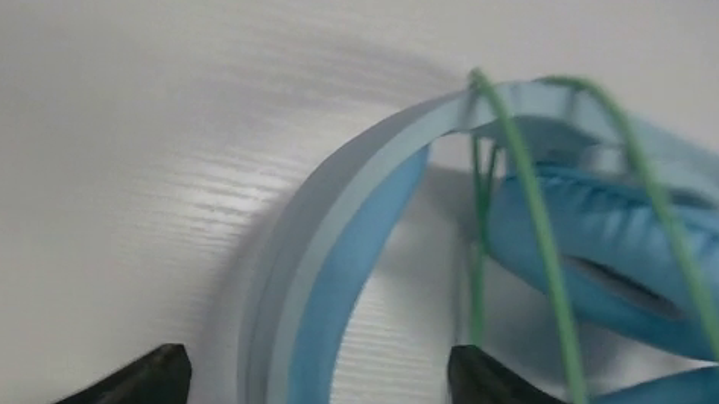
How far am I from the ear cup at (625, 281), measured at the fingertips, in m? Just the number.

0.111

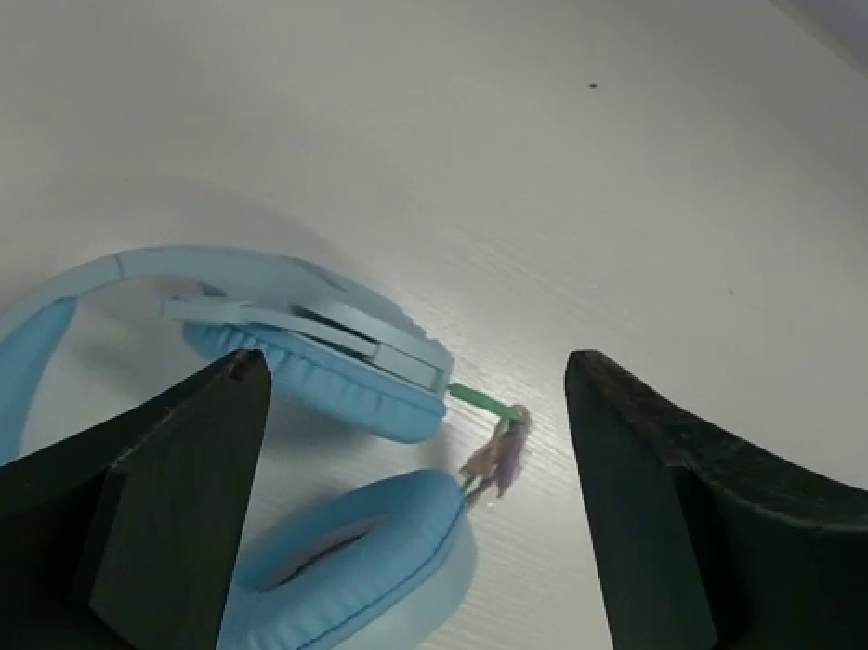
How far am I from the ear cup at (335, 385), measured at the fingertips, in m? Just the number.

0.127

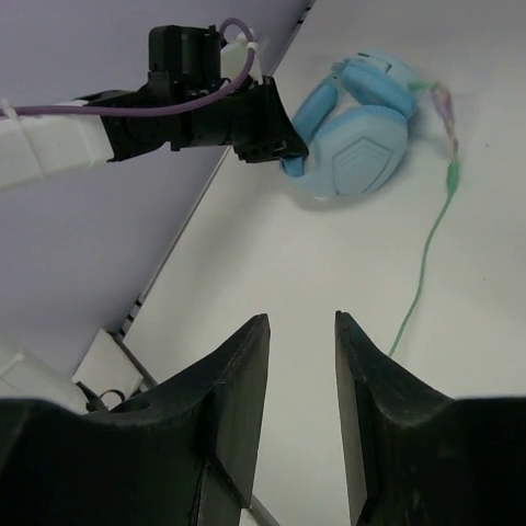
How far am I from the ear cup at (366, 82), measured at the fingertips, in m? Just the number.

0.402

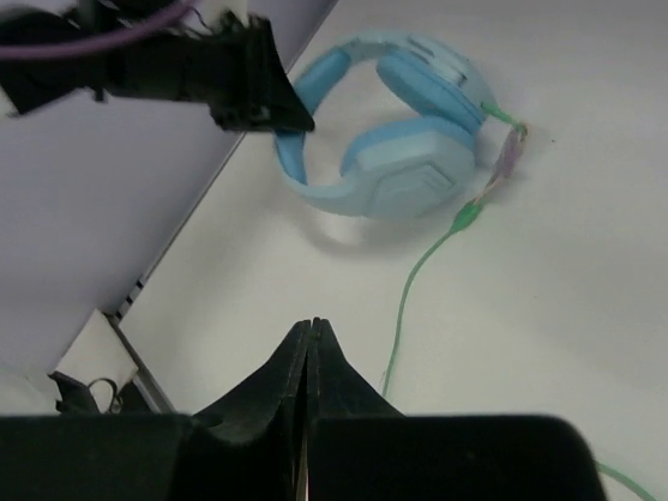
How far am I from the ear cup at (408, 76), measured at the fingertips, in m? Just the number.

0.346

